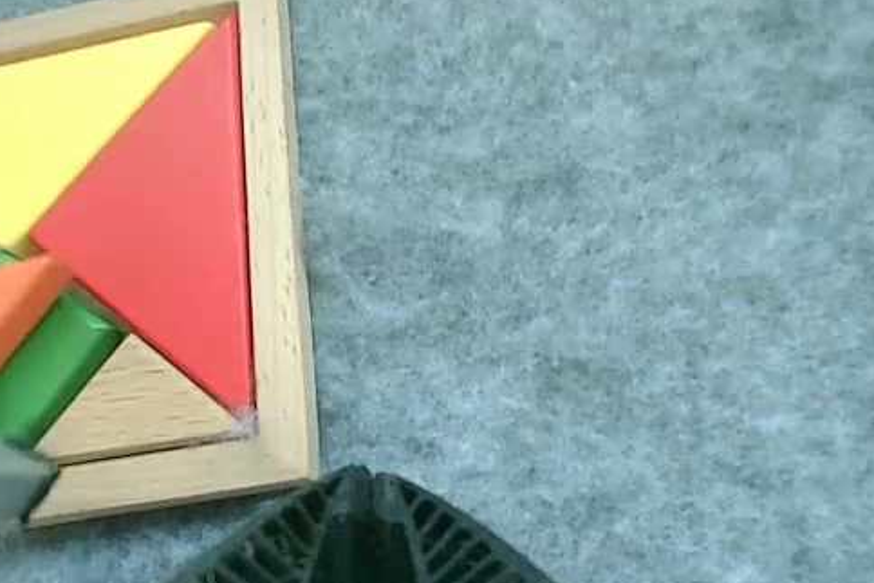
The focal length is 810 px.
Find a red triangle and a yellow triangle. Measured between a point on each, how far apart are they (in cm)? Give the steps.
Red triangle: pixel (148, 228), depth ≈ 16.5 cm
Yellow triangle: pixel (0, 138), depth ≈ 17.8 cm
Offset in the image plane ≈ 4.2 cm
Depth offset = 17.8 - 16.5 = 1.3 cm
Straight-line distance = √(offset in the image plane² + depth offset²) = √(4.2² + 1.3²) = 4.4 cm
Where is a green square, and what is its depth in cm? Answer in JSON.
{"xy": [73, 340], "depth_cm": 16.0}
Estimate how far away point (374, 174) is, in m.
0.169
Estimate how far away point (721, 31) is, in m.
0.165
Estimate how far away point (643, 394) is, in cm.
14.5
